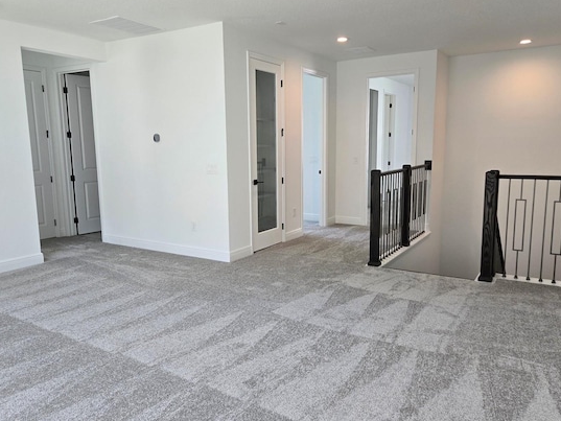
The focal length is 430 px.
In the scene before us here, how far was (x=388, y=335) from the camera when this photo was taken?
308 centimetres

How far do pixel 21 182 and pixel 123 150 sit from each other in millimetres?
1300

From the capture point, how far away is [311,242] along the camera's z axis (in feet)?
19.7

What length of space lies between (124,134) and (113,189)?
811 mm

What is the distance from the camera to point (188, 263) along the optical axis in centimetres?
503

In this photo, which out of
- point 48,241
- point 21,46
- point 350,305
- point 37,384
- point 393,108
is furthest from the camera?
point 393,108

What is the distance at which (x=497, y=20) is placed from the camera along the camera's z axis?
4667 millimetres

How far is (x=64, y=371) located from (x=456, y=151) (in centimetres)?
632

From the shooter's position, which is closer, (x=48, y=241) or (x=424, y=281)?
(x=424, y=281)

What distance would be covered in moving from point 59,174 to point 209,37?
11.2ft

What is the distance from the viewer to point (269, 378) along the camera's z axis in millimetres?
2538

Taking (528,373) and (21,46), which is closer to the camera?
(528,373)

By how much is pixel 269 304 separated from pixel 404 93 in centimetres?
706

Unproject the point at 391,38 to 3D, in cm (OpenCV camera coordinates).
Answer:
(139, -216, 542)

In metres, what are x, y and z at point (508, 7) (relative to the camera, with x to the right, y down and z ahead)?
(2.23, -1.98, 4.22)

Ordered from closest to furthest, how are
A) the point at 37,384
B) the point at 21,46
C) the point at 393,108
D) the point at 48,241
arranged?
the point at 37,384 → the point at 21,46 → the point at 48,241 → the point at 393,108

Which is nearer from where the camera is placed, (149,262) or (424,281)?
(424,281)

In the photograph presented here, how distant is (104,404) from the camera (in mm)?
2312

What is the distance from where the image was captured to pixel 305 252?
549 cm

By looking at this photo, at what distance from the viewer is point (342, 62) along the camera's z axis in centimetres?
702

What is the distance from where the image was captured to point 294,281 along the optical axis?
4321mm

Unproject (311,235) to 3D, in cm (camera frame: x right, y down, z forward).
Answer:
(47, 38, 648)

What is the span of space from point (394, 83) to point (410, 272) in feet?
17.6
